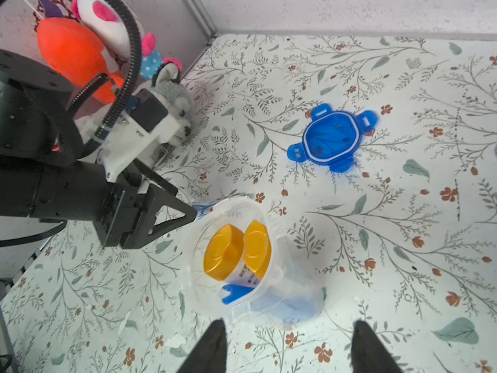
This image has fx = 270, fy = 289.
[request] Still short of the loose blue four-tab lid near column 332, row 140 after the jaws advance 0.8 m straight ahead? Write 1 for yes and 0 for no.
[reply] 0
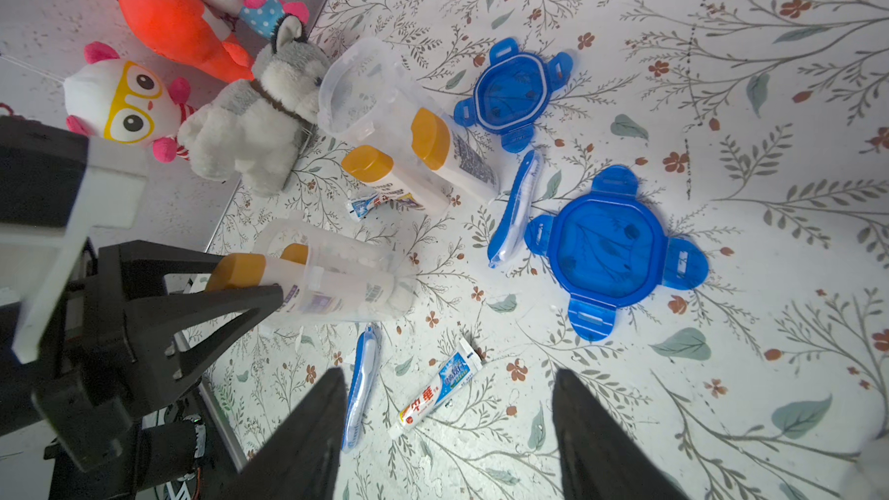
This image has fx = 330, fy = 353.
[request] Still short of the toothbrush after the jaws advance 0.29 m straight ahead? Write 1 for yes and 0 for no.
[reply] 0
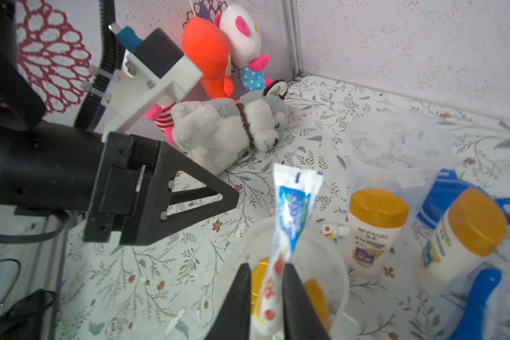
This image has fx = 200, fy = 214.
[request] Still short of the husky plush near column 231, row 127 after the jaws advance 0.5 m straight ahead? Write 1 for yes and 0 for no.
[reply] 0
